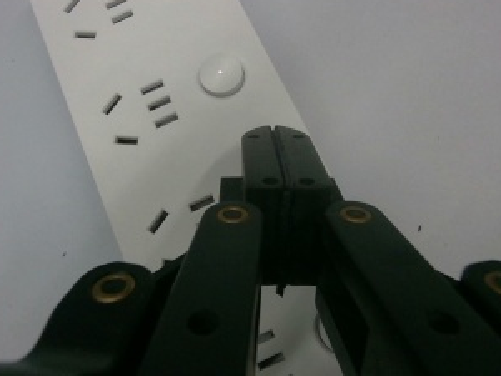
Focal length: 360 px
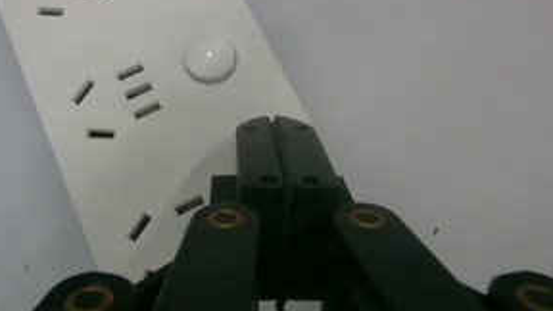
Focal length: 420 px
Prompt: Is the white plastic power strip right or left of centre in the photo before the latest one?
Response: left

